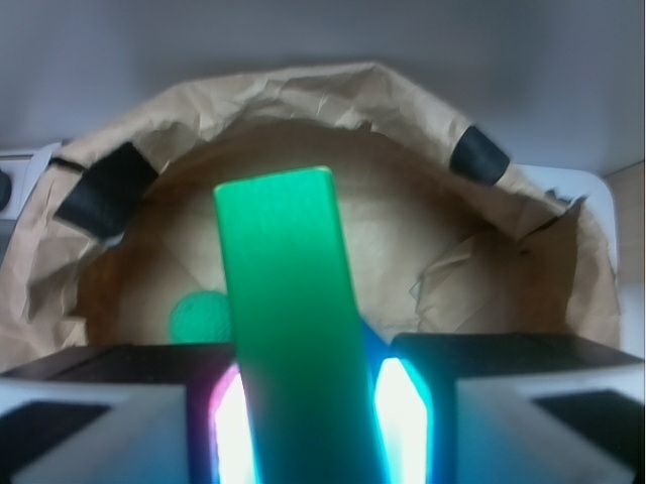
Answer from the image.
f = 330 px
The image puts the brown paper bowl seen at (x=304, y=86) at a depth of 130 mm.
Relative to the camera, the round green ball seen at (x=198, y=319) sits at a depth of 174 mm.
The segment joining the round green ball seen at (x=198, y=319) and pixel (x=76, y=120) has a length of 153 mm.
